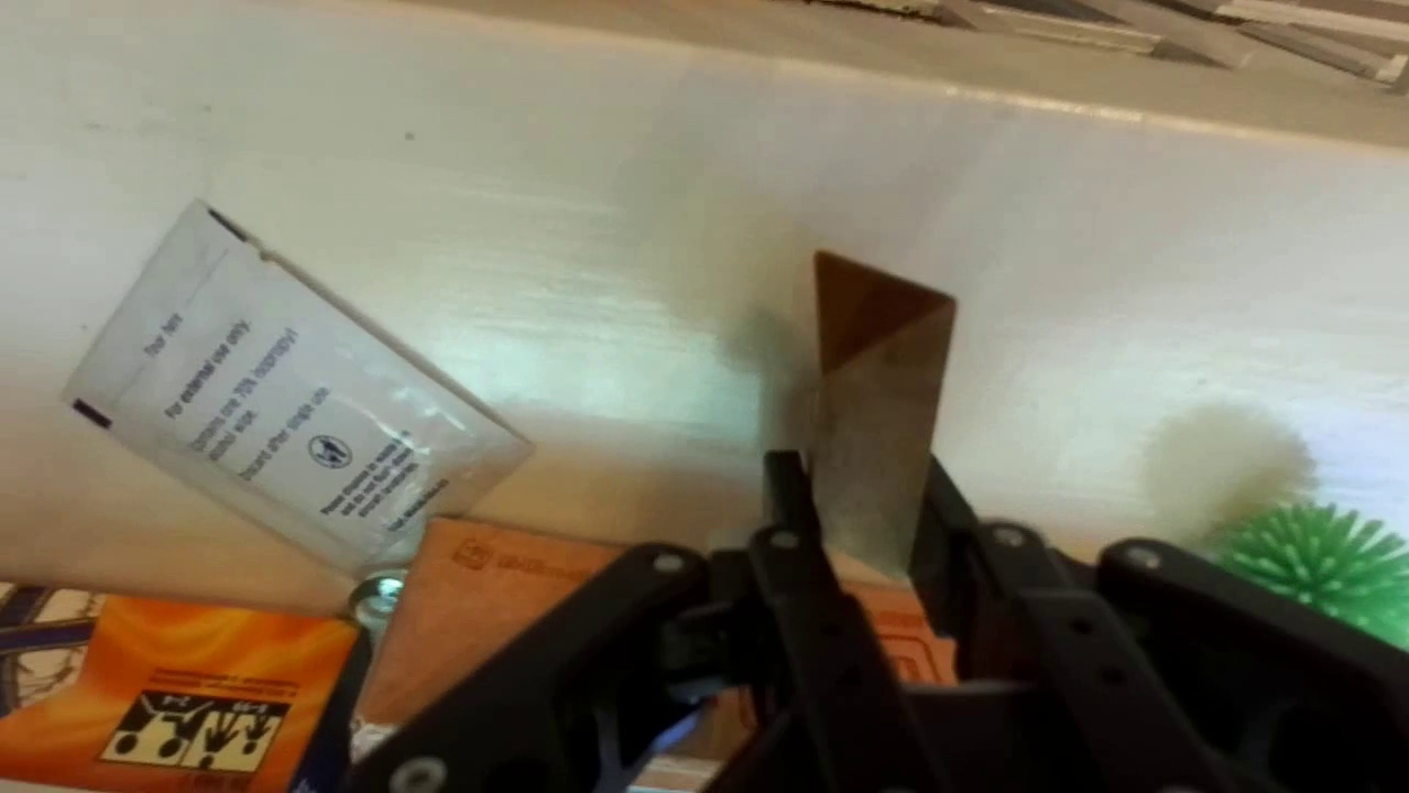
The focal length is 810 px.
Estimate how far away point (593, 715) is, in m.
0.10
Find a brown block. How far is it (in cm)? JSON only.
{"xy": [880, 406], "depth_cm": 13.4}
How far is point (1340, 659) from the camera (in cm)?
9.8
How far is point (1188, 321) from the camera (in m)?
0.16
